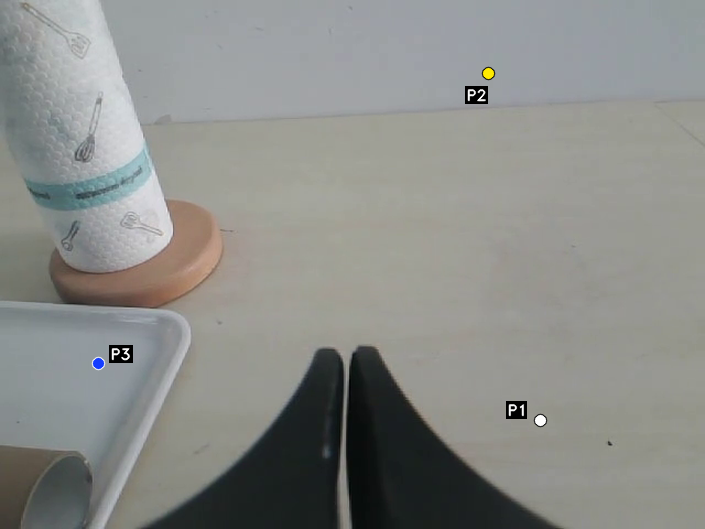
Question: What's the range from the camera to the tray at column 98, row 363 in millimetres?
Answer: 353 millimetres

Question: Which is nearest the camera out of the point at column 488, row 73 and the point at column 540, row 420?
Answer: the point at column 540, row 420

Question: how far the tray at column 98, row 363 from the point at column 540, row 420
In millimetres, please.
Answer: 273 millimetres

